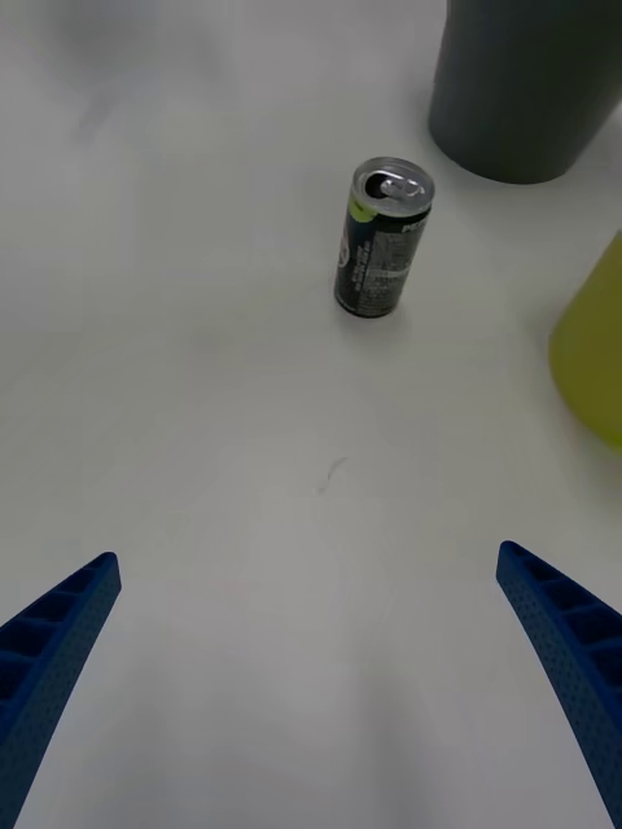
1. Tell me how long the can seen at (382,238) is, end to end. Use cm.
11.1 cm
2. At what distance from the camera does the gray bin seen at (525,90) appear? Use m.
0.402 m
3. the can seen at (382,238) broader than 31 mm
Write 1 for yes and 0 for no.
1
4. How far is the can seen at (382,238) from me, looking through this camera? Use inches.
12.5 in
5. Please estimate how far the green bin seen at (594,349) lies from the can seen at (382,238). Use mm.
155 mm
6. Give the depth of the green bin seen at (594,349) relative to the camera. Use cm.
32.8 cm
